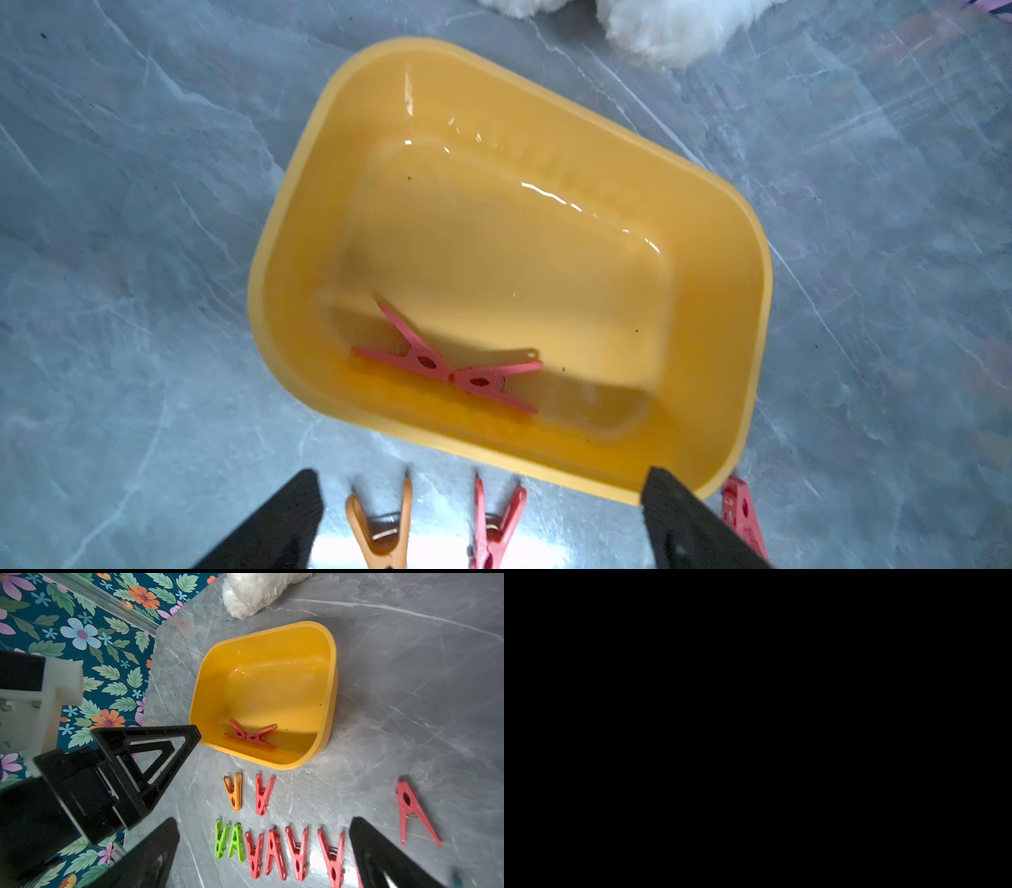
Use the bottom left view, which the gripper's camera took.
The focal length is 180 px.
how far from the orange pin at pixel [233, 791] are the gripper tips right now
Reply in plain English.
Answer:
Approximately 8.2 inches.
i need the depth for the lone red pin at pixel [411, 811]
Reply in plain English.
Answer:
It's about 6.6 inches away.
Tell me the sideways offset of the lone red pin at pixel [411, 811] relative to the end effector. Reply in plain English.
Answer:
Best guess: 5.7 inches right.
